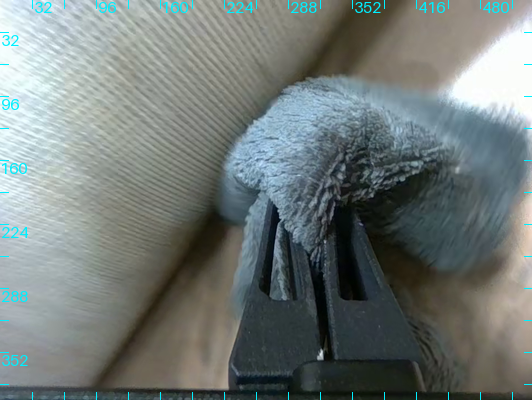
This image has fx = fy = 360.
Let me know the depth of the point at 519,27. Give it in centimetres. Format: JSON {"value_cm": 15.7}
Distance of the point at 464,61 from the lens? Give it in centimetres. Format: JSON {"value_cm": 17.0}
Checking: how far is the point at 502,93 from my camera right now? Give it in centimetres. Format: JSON {"value_cm": 16.2}
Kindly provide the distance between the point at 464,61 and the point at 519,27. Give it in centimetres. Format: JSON {"value_cm": 2.5}
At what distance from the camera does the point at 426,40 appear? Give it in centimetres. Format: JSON {"value_cm": 18.1}
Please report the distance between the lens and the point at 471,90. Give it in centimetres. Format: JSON {"value_cm": 16.9}
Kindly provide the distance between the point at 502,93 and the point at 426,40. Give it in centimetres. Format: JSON {"value_cm": 4.6}
